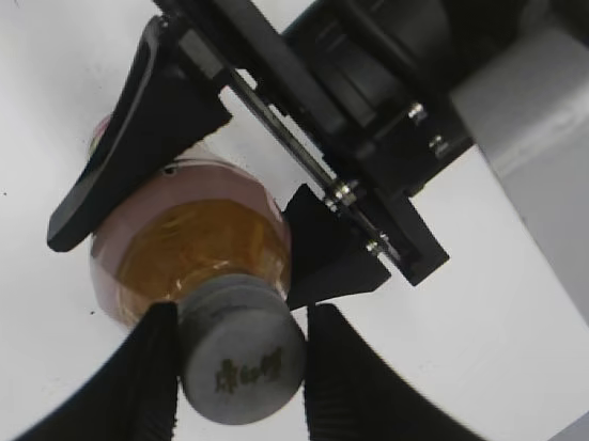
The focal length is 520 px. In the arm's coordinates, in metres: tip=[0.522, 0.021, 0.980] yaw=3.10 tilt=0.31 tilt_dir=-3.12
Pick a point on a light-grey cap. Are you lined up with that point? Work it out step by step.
Light-grey cap: at (241, 356)
Going straight down, the gripper lands at: (244, 346)
Offset right in the picture ≈ -0.005 m
Offset up in the picture ≈ 0.006 m
Picture right, in the arm's axes = (cos(yaw), sin(yaw)) = (cos(3.10), sin(3.10)) = (-0.999, 0.042)
Picture up, in the arm's axes = (-sin(yaw), cos(yaw)) = (-0.042, -0.999)
Move = offset right × picture right + offset up × picture up = -0.005 × (-0.999, 0.042) + 0.006 × (-0.042, -0.999) = (0.005, -0.006) m
New position = tip + move = (0.522, 0.021) + (0.005, -0.006) = (0.527, 0.015) m
Length of the move = √(0.005² + (-0.006)²) = 0.008 m
Lined up (within 0.02 m)? 0.008 < 0.02, so yes
